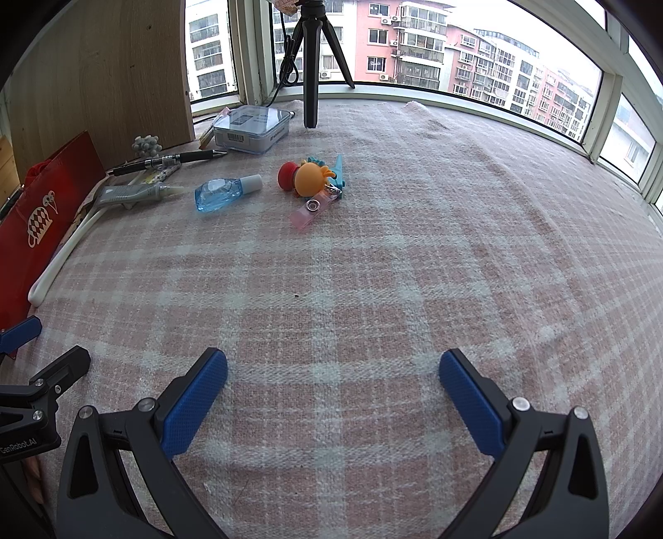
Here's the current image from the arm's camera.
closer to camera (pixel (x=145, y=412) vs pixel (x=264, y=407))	Pixel (x=145, y=412)
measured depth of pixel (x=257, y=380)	10.7 centimeters
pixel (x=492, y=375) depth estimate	10.4 centimeters
